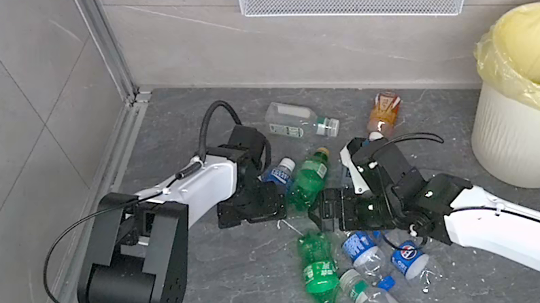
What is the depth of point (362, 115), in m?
1.180
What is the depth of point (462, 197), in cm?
61.3
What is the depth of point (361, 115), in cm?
118.0
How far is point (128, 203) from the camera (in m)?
0.526
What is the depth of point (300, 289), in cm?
90.2
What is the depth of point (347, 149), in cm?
81.3
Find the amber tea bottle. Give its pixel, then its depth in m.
(385, 106), 1.122 m
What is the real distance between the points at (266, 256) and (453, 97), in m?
0.592
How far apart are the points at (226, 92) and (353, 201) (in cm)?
58.7
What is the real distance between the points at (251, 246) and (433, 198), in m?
0.466
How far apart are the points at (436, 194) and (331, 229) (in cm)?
20.1
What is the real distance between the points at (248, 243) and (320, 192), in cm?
28.4
